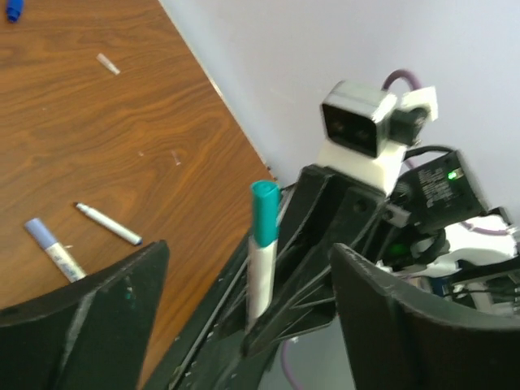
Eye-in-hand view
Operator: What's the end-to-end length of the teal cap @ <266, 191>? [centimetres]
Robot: 3.2 centimetres.
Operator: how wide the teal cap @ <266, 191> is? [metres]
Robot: 0.011 metres.
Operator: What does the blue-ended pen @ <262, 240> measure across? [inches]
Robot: 0.5 inches.
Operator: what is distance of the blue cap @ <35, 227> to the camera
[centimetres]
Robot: 30.0 centimetres.
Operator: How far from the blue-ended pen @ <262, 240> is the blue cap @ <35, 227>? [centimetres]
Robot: 26.6 centimetres.
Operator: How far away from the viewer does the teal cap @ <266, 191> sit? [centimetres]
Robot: 13.7 centimetres.
